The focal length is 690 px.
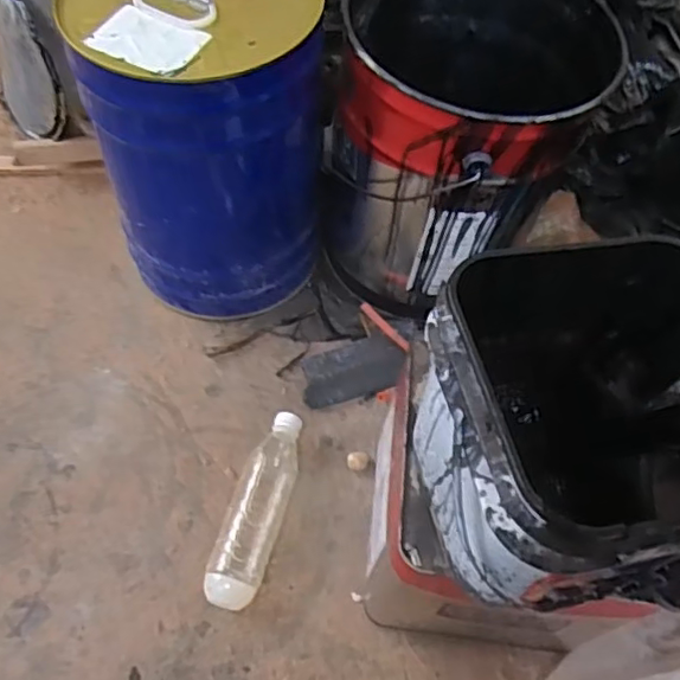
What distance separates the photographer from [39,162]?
971mm

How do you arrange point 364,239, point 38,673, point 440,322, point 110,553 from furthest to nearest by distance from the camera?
point 364,239
point 110,553
point 38,673
point 440,322

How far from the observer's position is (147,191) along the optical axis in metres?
0.76

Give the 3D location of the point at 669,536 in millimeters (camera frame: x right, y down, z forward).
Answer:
(183, 108, 384)

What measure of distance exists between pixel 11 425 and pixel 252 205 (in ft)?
1.27

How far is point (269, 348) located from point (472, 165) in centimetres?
36.4

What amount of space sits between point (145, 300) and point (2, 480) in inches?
11.10

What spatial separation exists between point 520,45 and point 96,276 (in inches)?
24.47

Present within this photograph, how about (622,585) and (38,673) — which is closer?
(622,585)

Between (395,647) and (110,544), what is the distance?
0.33 metres

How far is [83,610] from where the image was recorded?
716mm

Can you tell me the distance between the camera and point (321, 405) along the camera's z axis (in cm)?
86.3

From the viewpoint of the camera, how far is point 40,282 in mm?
902

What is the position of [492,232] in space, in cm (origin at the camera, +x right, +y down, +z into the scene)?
(16.9, -11.9, 76.5)

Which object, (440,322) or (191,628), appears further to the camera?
(191,628)

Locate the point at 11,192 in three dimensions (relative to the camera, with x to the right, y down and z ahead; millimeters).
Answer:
(-472, -212, 979)

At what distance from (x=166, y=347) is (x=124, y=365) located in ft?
0.18

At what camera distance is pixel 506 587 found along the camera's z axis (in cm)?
47.9

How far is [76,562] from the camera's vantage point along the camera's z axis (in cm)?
73.7

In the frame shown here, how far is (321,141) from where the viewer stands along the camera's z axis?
2.661 feet

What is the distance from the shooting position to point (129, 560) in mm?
746

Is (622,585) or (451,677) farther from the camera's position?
(451,677)

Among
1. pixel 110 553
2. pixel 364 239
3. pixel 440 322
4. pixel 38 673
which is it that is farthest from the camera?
pixel 364 239
